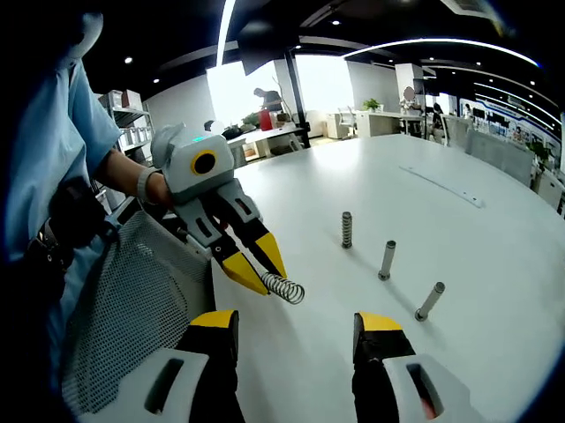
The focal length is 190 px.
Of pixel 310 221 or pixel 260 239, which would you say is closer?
pixel 260 239

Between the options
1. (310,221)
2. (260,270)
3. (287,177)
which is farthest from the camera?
(287,177)

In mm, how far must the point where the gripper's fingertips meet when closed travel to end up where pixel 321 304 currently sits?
97

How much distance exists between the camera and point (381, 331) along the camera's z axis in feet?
0.258

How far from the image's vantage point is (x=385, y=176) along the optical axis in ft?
1.529

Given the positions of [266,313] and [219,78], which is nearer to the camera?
[266,313]

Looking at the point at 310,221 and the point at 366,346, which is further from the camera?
the point at 310,221

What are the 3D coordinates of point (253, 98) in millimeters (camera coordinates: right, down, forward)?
(-840, -2894, 3520)

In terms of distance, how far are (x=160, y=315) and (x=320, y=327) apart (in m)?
0.198

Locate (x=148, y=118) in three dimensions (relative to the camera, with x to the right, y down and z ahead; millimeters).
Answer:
(-3274, -2454, 2863)

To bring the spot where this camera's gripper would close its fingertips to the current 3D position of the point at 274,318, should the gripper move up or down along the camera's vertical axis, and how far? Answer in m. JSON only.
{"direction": "down", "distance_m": 0.051}

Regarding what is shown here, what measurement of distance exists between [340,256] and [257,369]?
0.192 meters

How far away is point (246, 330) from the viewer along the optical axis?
195 millimetres

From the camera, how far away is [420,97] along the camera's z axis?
223.9cm

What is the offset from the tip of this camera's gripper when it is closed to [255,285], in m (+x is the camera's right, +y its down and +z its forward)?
(-0.035, -0.006, 0.035)

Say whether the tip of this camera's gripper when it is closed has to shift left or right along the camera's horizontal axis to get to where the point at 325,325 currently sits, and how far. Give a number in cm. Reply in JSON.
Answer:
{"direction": "right", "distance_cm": 3.5}

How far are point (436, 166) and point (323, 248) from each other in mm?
569

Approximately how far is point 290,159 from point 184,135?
0.609m

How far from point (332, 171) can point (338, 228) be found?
28.7 cm

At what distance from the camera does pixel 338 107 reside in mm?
3640

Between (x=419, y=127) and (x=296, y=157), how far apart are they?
11.460ft

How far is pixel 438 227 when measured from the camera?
0.874 ft

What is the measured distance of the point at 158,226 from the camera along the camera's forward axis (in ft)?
0.817

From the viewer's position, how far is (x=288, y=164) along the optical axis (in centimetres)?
68.2

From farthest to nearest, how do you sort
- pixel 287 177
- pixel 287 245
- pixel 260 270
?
pixel 287 177 → pixel 287 245 → pixel 260 270

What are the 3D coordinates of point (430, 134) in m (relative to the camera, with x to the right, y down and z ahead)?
(2.642, -1.708, 2.499)

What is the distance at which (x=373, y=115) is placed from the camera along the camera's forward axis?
284.6 cm
